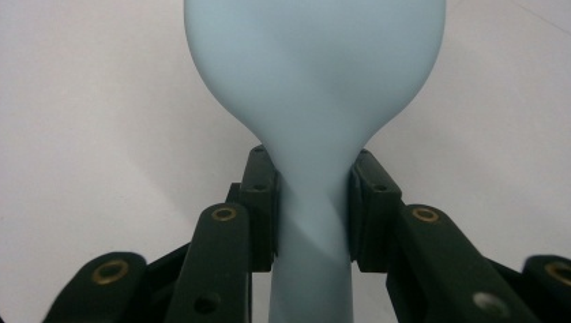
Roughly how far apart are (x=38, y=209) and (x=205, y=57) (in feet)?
0.529

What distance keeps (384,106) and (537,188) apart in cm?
14.2

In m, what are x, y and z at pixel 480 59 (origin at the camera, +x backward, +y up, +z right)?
(-0.186, 0.064, 0.123)

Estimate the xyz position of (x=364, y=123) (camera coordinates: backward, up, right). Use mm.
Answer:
(-83, 11, 22)

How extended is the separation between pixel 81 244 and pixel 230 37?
0.154m

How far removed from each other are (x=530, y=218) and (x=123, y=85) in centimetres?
25.1

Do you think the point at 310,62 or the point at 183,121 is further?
the point at 183,121

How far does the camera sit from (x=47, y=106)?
0.609ft

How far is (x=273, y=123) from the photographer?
82mm

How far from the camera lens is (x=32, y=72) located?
19.2cm

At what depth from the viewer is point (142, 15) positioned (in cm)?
20.2

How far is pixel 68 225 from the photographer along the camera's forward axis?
0.165 metres

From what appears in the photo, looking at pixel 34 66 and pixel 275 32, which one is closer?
pixel 275 32

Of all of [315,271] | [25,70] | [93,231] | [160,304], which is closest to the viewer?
[160,304]

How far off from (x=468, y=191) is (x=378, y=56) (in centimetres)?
12.5

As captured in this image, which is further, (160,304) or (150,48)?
(150,48)

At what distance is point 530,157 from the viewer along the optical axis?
0.551ft

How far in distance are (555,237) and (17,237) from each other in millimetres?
293

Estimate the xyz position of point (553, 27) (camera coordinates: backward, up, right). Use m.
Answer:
(-0.190, 0.086, 0.172)

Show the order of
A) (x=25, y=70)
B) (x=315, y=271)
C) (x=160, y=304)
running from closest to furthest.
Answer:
(x=160, y=304) → (x=315, y=271) → (x=25, y=70)

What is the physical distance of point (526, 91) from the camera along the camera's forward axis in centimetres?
17.9

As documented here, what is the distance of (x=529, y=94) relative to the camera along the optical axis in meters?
0.178

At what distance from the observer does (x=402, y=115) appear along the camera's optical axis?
6.96 inches
